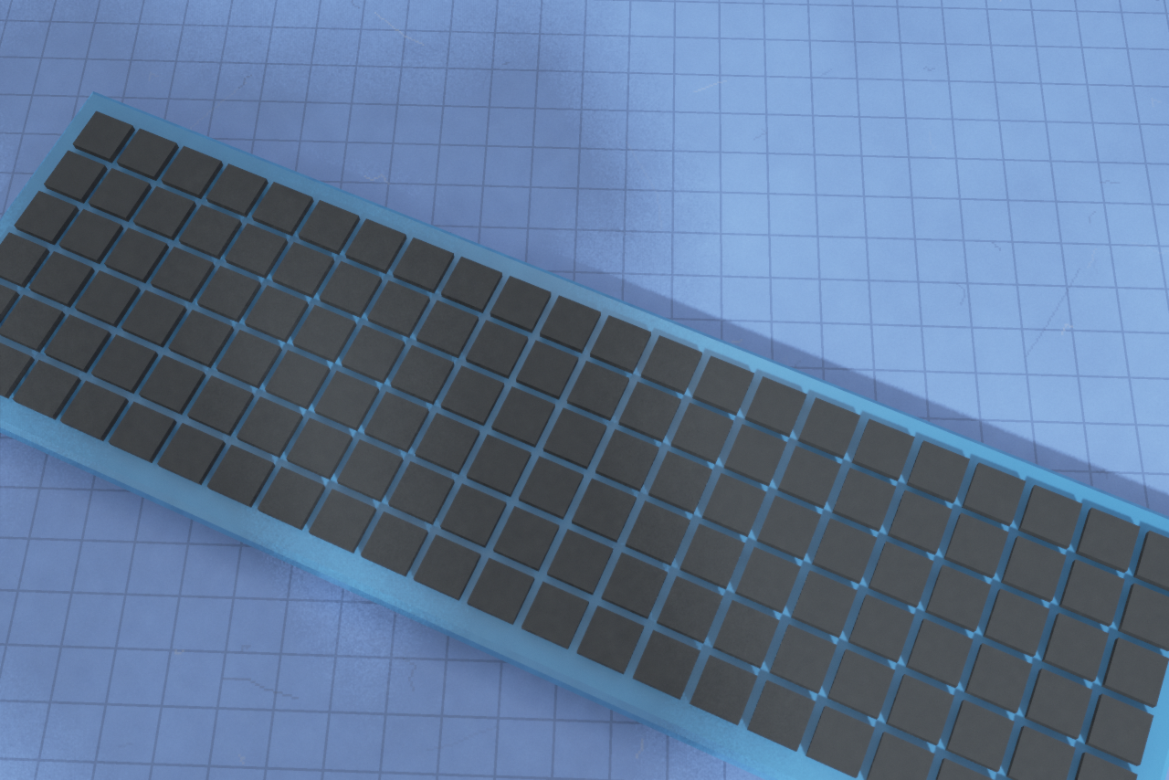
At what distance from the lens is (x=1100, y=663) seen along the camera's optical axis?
40.2 centimetres

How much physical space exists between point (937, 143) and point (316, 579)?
28.1 cm

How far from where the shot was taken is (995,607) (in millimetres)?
410

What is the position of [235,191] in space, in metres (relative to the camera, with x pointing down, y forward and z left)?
(-0.072, 0.472, 0.126)

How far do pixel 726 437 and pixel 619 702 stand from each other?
0.308 feet

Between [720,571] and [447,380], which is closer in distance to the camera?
[720,571]

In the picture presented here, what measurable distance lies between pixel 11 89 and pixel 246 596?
232 mm

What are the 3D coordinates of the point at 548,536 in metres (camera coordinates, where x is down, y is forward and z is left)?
(0.047, 0.420, 0.012)

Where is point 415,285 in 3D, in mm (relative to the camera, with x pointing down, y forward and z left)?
(-37, 459, 59)

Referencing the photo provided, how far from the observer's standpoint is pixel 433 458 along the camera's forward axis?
431 mm

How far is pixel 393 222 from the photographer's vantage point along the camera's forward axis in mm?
470

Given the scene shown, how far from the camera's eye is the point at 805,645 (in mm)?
405

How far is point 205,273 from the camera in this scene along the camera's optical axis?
459 mm

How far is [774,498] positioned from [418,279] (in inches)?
5.68

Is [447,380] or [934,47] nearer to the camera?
[447,380]

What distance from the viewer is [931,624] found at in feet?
1.337

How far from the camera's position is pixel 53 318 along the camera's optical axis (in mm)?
452

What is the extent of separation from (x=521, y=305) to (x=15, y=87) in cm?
22.8

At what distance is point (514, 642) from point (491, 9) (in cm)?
26.1

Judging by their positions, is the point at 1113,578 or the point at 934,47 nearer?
the point at 1113,578

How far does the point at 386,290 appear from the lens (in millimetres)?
456
